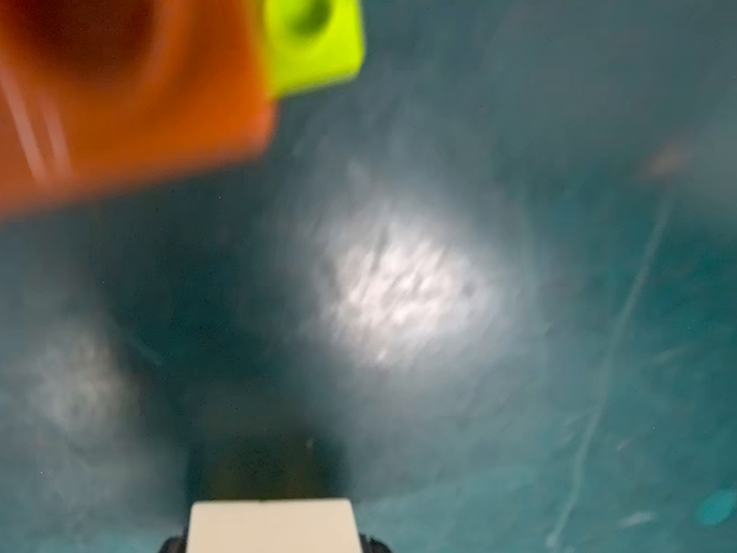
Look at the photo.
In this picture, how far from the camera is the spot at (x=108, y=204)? ~0.066 metres.
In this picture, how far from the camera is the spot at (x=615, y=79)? ~0.085 metres.
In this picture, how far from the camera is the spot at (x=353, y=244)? ~0.081 metres.
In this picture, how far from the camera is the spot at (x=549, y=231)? ~0.091 metres.
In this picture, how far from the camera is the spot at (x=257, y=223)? ~0.074 metres.
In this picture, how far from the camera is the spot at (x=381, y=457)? ~0.099 metres.
